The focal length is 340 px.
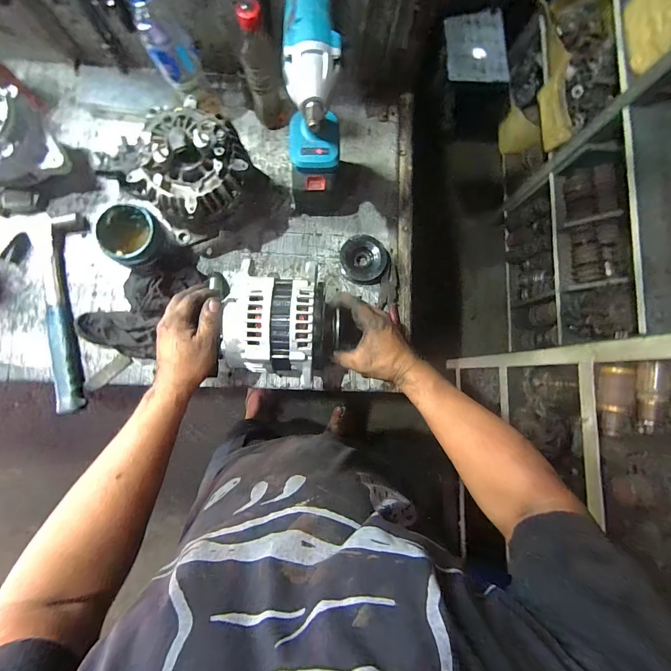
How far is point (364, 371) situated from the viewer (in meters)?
0.49

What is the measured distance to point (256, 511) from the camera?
1.070ft

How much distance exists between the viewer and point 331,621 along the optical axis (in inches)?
8.60

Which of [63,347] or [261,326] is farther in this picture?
[63,347]

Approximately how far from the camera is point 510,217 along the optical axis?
145.5 cm

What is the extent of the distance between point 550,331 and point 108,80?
55.57 inches

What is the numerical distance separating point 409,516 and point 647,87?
116.9 centimetres

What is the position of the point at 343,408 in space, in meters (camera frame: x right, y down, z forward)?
(0.034, 0.311, 1.459)

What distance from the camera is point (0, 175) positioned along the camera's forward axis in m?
0.54

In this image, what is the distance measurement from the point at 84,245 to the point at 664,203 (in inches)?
55.51

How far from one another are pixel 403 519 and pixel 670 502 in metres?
0.55

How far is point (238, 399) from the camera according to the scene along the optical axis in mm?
1389

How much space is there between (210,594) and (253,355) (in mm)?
267

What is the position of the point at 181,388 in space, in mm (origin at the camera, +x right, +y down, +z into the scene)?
(-199, 68, 441)

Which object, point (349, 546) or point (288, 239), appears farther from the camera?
point (288, 239)

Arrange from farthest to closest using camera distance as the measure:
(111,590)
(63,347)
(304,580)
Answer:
(63,347)
(111,590)
(304,580)

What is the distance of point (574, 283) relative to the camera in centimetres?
111.7

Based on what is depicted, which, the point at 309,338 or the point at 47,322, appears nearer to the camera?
the point at 309,338

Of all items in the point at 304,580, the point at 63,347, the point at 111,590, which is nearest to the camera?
the point at 304,580

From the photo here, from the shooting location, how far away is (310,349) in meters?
0.46

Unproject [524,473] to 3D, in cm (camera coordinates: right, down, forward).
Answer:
(20.5, 15.0, 36.9)

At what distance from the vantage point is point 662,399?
66.8 cm

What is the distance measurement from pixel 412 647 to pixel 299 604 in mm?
80
